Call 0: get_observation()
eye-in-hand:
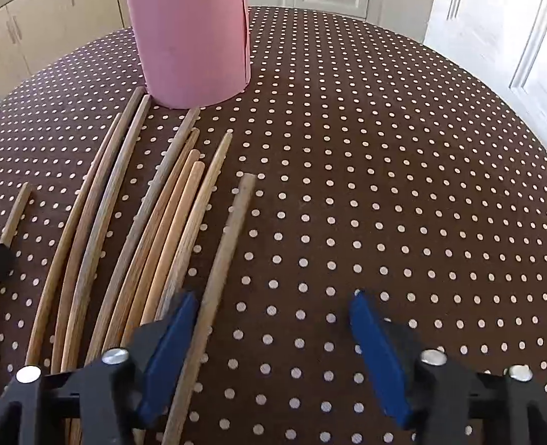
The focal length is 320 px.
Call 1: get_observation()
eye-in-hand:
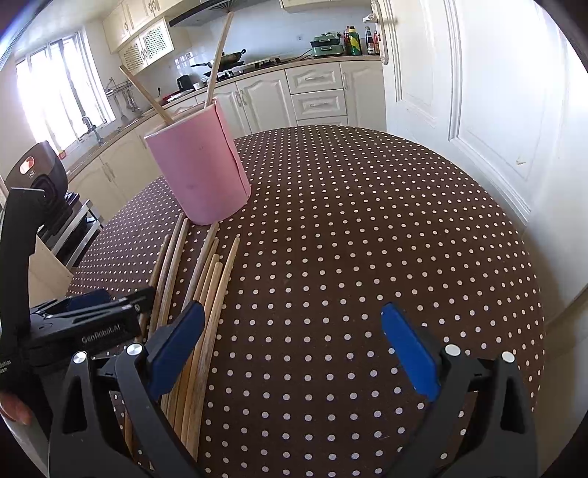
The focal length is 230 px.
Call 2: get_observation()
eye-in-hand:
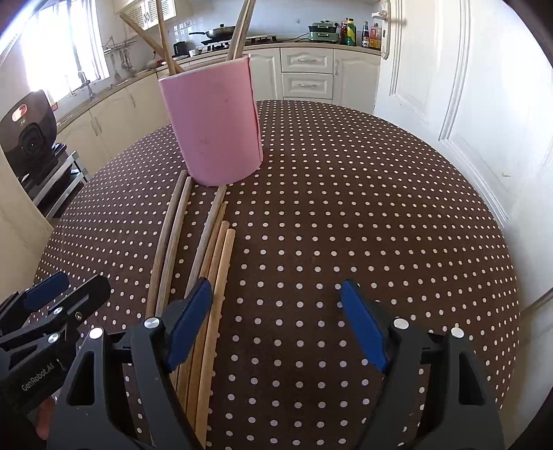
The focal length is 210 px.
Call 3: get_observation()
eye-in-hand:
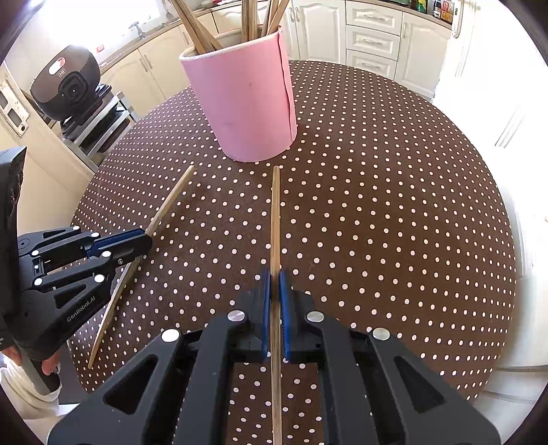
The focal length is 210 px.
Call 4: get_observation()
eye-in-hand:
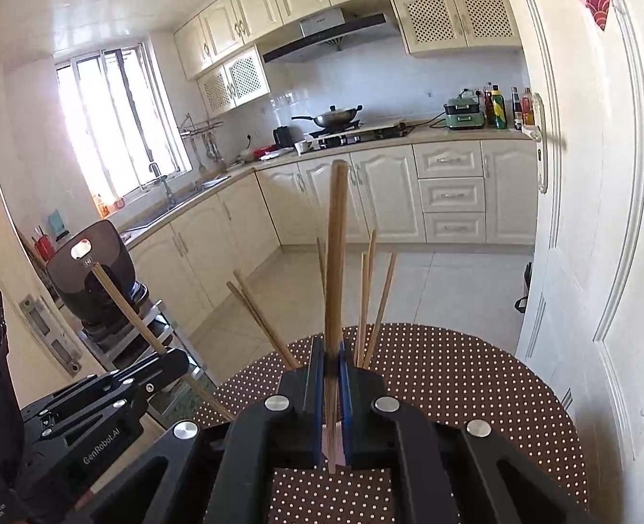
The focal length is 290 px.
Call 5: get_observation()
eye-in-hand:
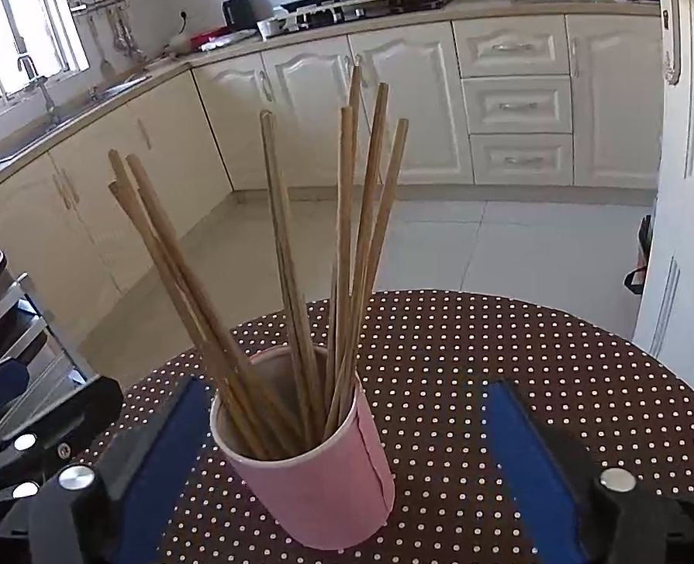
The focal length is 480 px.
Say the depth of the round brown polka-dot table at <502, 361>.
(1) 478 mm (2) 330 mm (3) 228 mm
(2) 330 mm
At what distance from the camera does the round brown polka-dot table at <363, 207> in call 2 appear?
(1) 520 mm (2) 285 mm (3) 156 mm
(3) 156 mm
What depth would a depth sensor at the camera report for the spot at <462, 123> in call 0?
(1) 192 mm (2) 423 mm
(1) 192 mm
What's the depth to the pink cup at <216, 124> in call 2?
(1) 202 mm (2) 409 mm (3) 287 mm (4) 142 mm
(4) 142 mm
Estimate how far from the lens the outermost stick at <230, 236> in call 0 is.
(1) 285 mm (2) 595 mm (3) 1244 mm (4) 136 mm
(4) 136 mm
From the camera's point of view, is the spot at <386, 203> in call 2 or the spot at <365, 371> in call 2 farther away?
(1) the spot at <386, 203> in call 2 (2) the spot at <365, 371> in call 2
(1) the spot at <386, 203> in call 2
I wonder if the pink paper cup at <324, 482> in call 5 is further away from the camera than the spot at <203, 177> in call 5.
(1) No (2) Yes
(1) No
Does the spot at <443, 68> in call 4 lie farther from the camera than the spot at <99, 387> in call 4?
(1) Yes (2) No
(1) Yes
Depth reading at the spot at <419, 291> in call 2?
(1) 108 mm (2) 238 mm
(1) 108 mm
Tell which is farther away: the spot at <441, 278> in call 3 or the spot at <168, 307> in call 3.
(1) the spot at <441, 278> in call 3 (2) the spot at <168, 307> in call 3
(2) the spot at <168, 307> in call 3
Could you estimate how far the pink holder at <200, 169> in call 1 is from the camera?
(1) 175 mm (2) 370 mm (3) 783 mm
(1) 175 mm
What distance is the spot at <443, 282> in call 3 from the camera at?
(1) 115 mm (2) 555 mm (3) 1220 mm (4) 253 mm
(1) 115 mm
